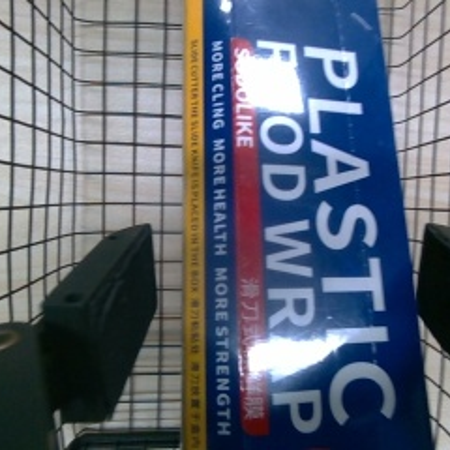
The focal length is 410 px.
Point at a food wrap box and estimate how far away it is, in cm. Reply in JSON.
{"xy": [304, 374], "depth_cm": 8.0}
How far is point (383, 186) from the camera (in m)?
0.093
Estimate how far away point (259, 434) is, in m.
0.076
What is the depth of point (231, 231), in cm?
8.5
